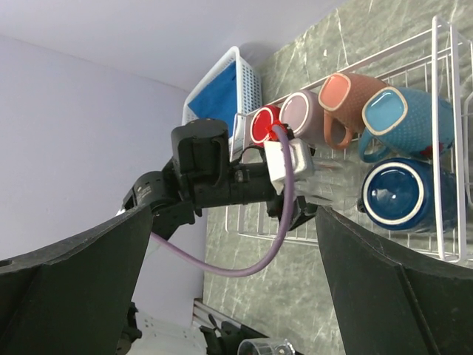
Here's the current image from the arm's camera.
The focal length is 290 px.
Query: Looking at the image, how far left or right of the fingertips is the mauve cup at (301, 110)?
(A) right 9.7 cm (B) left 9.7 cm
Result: (A)
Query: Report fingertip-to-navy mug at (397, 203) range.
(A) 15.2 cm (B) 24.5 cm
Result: (B)
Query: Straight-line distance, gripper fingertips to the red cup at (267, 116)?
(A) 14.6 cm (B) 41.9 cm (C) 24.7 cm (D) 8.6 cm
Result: (B)
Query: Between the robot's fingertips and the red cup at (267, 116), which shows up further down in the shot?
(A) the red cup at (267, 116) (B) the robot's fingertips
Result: (B)
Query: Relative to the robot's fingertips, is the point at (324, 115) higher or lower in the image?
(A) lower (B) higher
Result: (B)
